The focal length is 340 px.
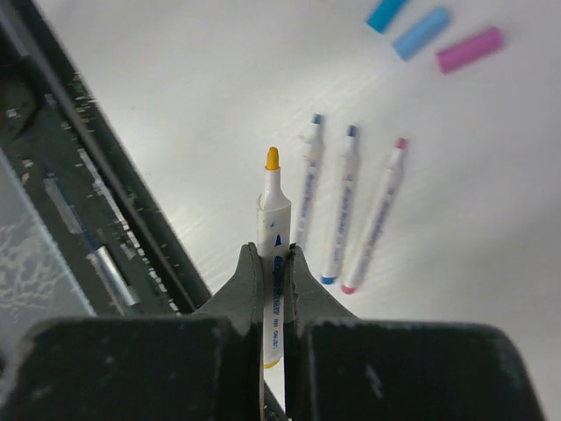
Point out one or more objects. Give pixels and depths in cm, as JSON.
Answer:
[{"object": "yellow-tipped marker", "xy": [273, 219], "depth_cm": 12.0}]

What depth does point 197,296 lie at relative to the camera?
1.050 feet

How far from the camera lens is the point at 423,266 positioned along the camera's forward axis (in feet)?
0.732

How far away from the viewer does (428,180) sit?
212 millimetres

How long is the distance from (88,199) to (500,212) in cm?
36.0

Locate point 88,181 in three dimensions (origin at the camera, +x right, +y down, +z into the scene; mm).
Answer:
(-196, -30, 347)

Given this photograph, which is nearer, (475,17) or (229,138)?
(475,17)

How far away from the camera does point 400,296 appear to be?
0.234 metres

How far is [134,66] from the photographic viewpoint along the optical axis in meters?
0.295

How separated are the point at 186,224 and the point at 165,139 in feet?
0.249

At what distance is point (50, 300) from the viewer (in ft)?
1.364

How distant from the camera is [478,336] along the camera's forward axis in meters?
0.034

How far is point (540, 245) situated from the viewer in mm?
194

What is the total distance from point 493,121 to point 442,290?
0.108 metres

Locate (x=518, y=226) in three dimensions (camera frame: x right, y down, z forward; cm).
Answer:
(13.8, 0.9, 19.6)

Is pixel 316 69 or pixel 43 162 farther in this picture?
pixel 43 162

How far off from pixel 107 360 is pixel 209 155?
257 millimetres

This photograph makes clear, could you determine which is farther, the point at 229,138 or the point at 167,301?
the point at 167,301
